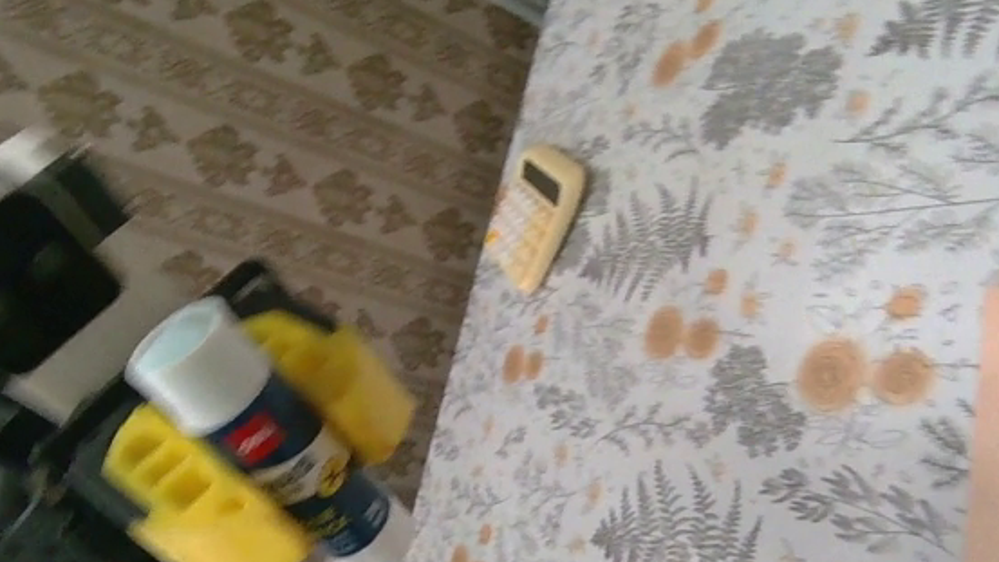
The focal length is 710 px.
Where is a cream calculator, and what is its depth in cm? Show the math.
Pixel: (533, 215)
Endpoints: (507, 274), (561, 151)
Apparent span = √((561 − 507)² + (274 − 151)²) = 134 px
Real span ≈ 12.8 cm
Depth = focal length × real span / apparent span = 710 × 12.8 / 134 = 67.8 cm
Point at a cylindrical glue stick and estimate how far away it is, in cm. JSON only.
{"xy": [196, 365], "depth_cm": 15.1}
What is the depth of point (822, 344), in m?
0.393
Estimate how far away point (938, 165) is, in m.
0.357
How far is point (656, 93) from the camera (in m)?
0.595
